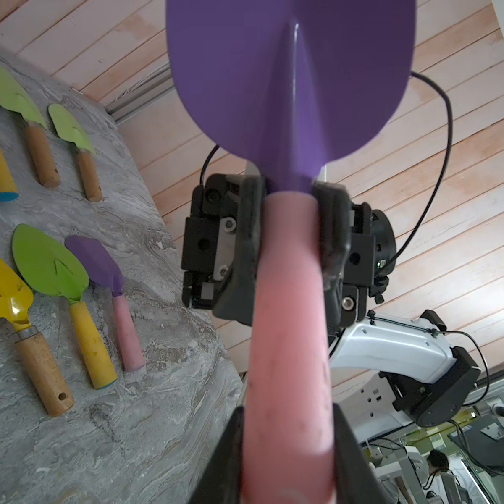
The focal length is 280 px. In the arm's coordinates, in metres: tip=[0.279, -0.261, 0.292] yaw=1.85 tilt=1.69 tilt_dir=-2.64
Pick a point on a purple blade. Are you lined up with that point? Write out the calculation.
Purple blade: at (291, 78)
Spot straight below the gripper: left of the picture
Error right in the picture ≈ -0.091 m (as if seen from straight overhead; perspective puts the point's pixel right of the landing spot)
Error up in the picture ≈ 0.023 m
Picture right, in the arm's axes = (cos(yaw), sin(yaw)) = (cos(1.85), sin(1.85)) = (-0.276, 0.961)
Picture up, in the arm's axes = (-sin(yaw), cos(yaw)) = (-0.961, -0.276)
Move = error right * picture right + error up * picture up = -0.091 * (-0.276, 0.961) + 0.023 * (-0.961, -0.276) = (0.003, -0.094) m
Target = tip + move = (0.279, -0.261) + (0.003, -0.094) = (0.282, -0.355) m
Length of the move = sqrt(0.003^2 + (-0.094)^2) = 0.094 m
Lined up (within 0.02 m)? 0.094 >= 0.02, so no
